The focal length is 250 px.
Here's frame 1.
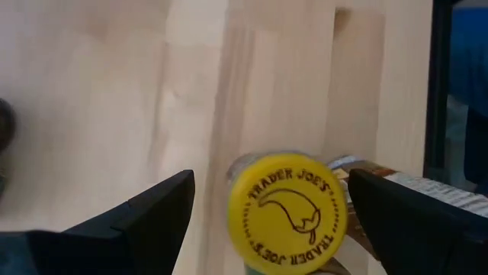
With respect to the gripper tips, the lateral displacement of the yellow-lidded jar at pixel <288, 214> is 6mm to the right.
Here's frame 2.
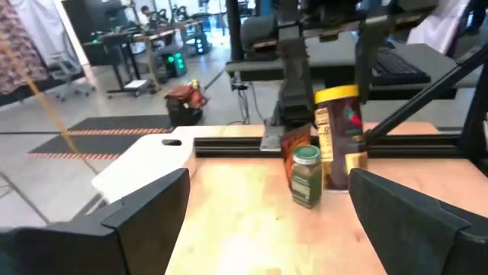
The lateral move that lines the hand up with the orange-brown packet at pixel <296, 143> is 82mm to the right.
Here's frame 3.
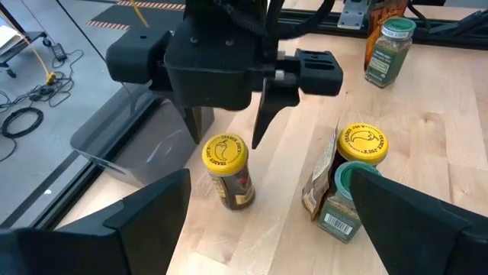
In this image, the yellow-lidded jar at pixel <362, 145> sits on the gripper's right.
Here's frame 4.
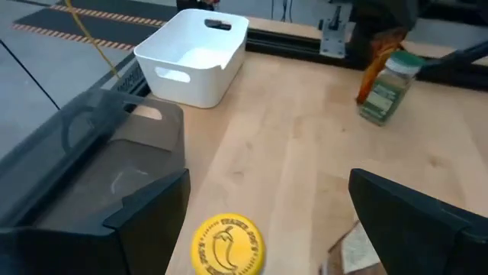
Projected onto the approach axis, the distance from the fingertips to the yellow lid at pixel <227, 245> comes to 29mm.
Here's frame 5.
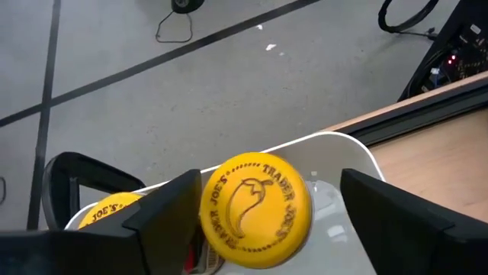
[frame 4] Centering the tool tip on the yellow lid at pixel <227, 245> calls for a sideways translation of 22mm to the left.
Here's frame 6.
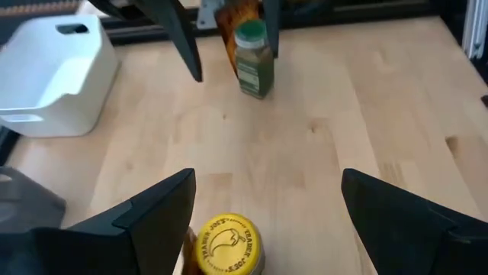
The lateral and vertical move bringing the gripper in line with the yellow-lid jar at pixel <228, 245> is 23mm to the left and 77mm down.
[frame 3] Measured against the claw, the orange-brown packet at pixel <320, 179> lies right.
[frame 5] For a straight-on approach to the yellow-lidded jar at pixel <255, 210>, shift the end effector 6mm to the left and 7mm down.
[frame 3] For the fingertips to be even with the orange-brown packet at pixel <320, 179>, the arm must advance 131mm.
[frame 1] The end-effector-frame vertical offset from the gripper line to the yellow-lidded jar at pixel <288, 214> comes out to 3mm down.
